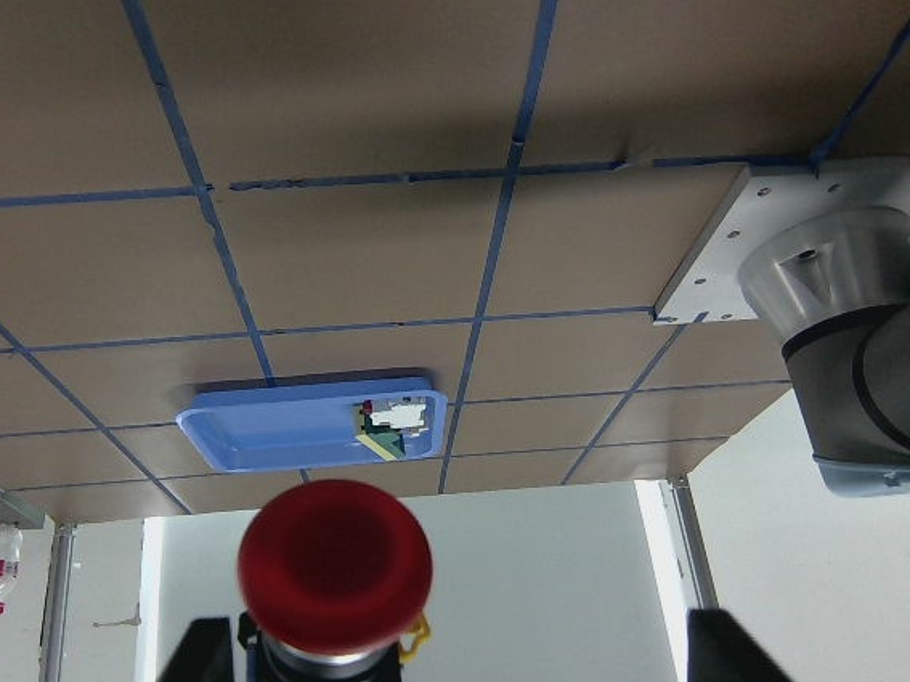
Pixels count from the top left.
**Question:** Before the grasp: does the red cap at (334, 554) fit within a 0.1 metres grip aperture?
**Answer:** Yep.

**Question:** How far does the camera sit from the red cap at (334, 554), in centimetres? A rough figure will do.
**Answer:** About 16 centimetres.

